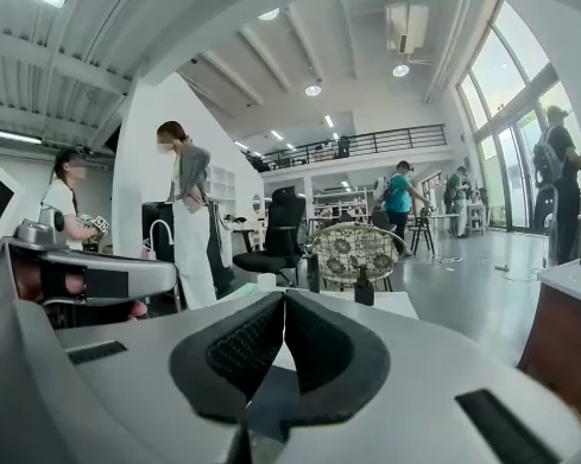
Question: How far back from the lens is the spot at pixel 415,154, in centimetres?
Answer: 453.1

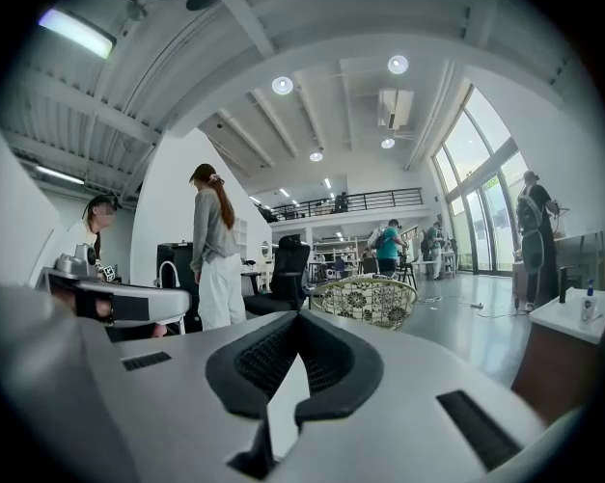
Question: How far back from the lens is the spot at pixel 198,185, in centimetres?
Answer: 93.2

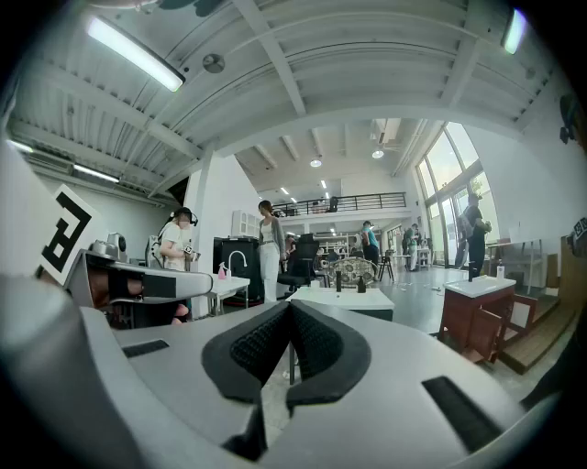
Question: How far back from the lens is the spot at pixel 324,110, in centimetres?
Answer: 124.7

